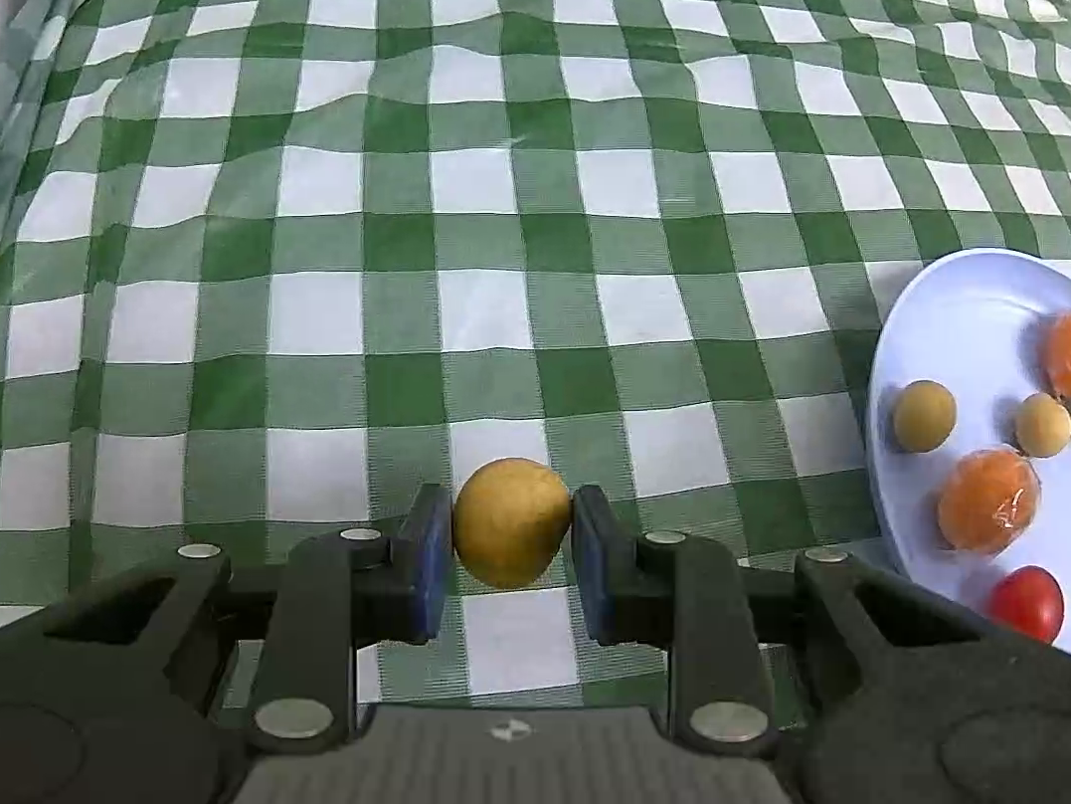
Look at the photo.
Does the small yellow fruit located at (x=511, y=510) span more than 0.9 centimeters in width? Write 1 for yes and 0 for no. 1
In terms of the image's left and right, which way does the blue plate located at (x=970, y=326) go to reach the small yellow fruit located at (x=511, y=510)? Left
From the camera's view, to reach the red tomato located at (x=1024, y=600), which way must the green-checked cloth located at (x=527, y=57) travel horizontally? Right
